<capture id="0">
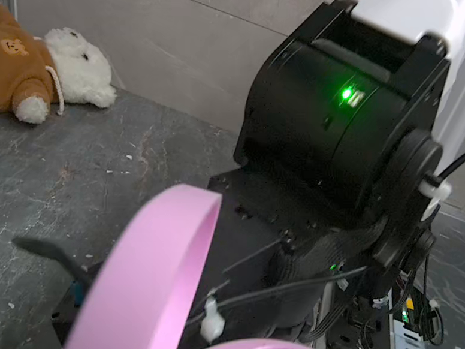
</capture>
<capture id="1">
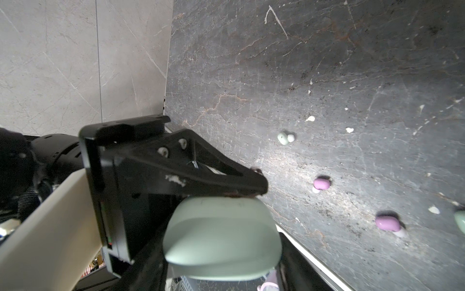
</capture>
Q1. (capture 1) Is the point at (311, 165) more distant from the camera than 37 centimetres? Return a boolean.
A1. false

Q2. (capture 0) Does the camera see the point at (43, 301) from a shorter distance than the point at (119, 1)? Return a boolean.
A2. true

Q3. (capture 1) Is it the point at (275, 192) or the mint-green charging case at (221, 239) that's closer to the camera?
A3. the mint-green charging case at (221, 239)

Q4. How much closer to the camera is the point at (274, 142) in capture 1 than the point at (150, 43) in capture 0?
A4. 49.4 centimetres

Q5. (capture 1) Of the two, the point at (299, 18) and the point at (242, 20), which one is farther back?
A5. the point at (242, 20)

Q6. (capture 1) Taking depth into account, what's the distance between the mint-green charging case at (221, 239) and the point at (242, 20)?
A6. 37.1 centimetres

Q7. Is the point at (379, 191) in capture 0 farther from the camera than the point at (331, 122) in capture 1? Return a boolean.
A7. false

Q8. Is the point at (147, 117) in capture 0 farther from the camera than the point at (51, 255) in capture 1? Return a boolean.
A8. true

